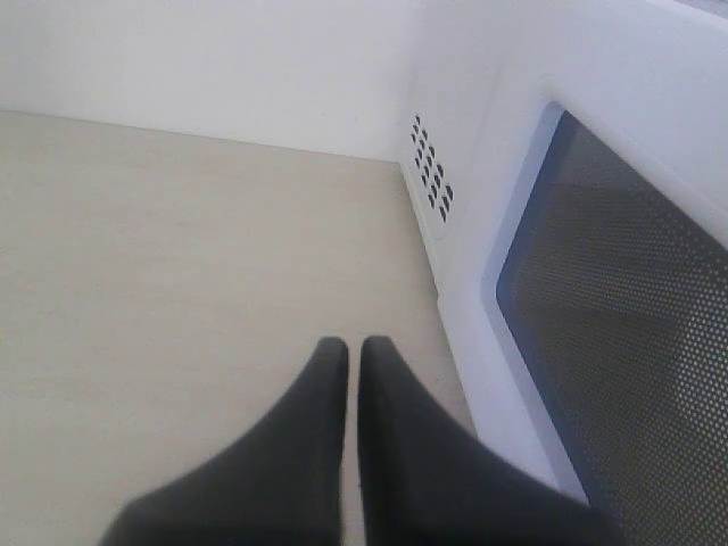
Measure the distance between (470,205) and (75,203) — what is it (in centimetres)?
32.4

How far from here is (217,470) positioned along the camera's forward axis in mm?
65

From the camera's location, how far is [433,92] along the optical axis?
508mm

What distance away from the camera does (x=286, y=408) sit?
3.31 inches

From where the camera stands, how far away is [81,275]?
0.396 m

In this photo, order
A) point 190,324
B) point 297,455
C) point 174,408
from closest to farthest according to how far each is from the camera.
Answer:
point 297,455 < point 174,408 < point 190,324

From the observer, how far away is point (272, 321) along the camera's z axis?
38.9 cm

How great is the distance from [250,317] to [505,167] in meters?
0.197

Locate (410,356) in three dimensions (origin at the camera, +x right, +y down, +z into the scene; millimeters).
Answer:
(33, 74, 382)

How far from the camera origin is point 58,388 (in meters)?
0.315

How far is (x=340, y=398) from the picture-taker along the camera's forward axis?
91mm

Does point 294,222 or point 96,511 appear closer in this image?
point 96,511

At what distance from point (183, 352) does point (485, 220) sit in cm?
21.0

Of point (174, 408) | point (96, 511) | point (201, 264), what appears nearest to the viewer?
point (96, 511)

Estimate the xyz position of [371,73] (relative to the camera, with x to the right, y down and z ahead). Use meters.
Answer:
(0.010, -0.181, 0.583)

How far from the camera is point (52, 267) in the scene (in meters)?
0.398

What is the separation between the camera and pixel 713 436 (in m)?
0.191

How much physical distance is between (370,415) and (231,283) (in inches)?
13.29

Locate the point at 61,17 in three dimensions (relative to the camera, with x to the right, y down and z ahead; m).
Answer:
(-0.279, -0.214, 0.526)

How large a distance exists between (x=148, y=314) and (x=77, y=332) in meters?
0.042

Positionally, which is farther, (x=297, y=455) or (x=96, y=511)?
(x=96, y=511)

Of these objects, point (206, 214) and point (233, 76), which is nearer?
point (206, 214)

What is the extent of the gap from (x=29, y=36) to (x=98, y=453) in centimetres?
43.1
